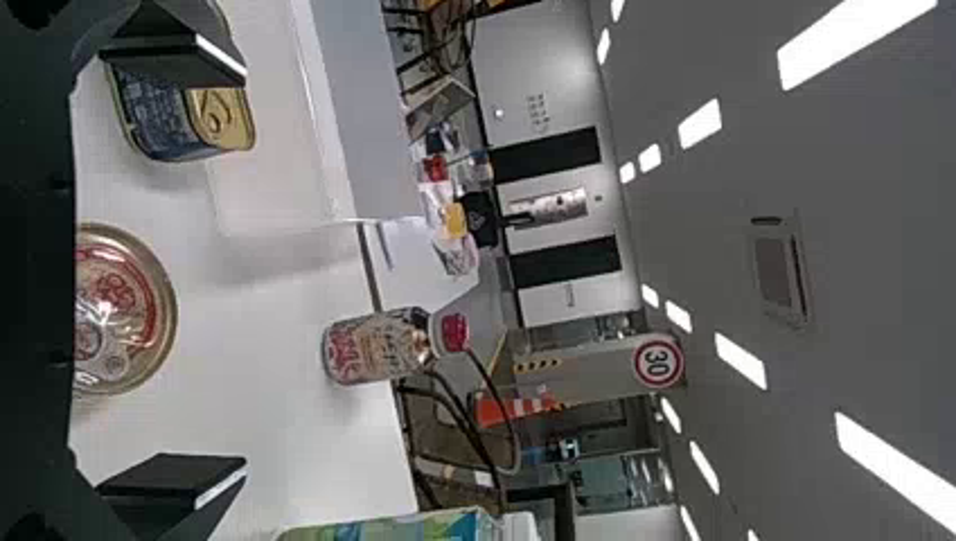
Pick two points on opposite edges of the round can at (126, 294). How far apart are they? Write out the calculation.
Real span: about 7.5 cm
Edges: (124, 391), (128, 233)
Span in the image = sqrt((128 - 124)^2 + (391 - 233)^2) = 158 px
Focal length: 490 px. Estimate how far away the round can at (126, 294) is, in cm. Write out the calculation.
Depth = focal length * real span / span in the image = 490 * 7.5 / 158 = 23.3 cm
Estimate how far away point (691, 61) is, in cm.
448.5
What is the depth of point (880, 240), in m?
2.464
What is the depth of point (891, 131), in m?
2.276
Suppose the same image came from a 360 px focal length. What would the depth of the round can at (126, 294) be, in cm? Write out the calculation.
Depth = focal length * real span / span in the image = 360 * 7.5 / 158 = 17.1 cm
